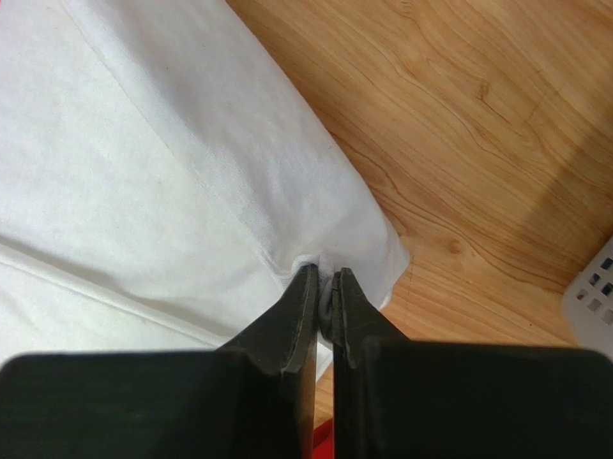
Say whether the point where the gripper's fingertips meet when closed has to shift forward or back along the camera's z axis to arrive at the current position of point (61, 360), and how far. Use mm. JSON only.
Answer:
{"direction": "back", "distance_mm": 115}

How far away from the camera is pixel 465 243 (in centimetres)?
22.8

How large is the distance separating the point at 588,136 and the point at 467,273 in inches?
3.79

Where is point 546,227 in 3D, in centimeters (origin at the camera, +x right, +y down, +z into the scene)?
(13.7, -0.1, 22.7)

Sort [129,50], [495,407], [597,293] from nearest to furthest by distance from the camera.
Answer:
[495,407] → [129,50] → [597,293]

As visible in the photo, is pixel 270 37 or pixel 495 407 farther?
pixel 270 37

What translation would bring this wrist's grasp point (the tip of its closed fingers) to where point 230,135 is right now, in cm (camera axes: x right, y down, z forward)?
(-4.0, -6.0, 3.9)

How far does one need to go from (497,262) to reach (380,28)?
14.4 centimetres

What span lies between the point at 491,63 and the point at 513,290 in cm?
13.0

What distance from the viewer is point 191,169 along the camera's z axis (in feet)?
0.65

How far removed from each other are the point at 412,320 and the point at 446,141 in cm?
10.6

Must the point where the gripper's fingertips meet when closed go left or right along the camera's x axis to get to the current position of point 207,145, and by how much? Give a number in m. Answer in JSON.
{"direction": "left", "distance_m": 0.050}

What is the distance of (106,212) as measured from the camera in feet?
0.68

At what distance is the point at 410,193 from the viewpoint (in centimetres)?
21.5

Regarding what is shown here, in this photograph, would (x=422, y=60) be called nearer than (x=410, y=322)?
Yes

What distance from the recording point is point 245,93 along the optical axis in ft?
0.61

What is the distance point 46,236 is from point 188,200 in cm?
7.5

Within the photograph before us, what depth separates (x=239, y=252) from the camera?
0.22m

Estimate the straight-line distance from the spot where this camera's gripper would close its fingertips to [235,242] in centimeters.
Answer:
7.7

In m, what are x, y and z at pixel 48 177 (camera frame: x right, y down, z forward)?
(-0.123, -0.025, 0.201)

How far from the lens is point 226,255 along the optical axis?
21.7 centimetres

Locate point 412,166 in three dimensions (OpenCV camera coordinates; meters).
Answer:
(0.055, -0.033, 0.210)

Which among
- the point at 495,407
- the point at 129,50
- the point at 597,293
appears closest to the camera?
the point at 495,407

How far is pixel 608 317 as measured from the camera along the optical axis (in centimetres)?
19.5

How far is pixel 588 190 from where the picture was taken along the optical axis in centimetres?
22.1

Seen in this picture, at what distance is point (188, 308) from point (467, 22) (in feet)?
0.67

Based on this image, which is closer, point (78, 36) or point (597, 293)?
point (78, 36)
